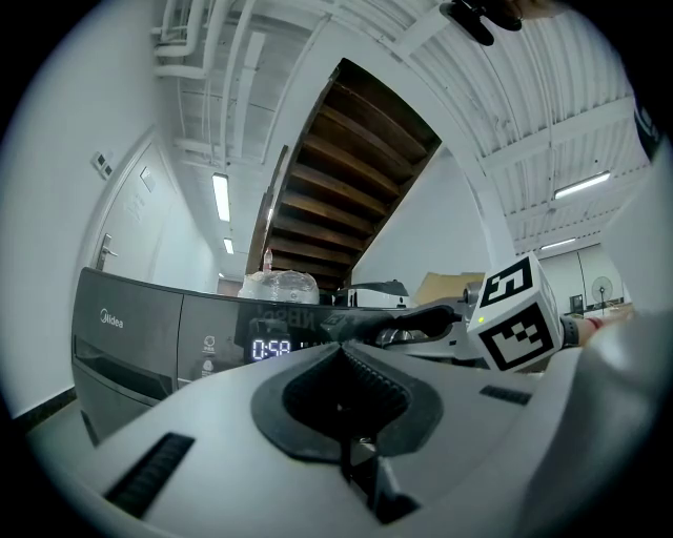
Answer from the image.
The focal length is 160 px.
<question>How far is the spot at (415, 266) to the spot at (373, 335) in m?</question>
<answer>Approximately 1.50 metres.</answer>
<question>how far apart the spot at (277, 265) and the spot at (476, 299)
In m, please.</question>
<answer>Approximately 1.95 metres.</answer>
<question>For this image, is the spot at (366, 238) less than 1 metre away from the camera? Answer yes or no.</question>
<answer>No.</answer>
